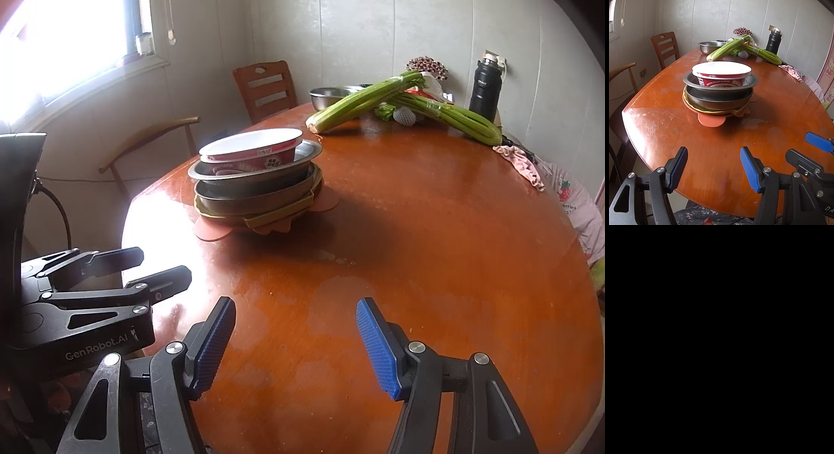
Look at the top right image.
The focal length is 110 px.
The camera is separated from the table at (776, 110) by 26.9 centimeters.
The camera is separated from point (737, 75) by 15.5 centimeters.
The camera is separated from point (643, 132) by 16.5 centimeters.
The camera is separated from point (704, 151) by 16.3 centimeters.
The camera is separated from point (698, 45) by 107.8 centimeters.
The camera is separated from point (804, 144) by 20.0 centimeters.
